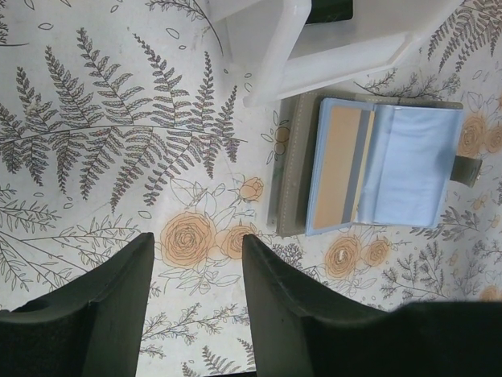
(1) How much approach distance remains between the fingertips and the white plastic box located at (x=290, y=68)? Use centimeters.
Solution: 9 cm
(2) Exercise: find the lateral displacement from the fingertips to the white plastic box. Use centimeters.
Solution: right by 5 cm
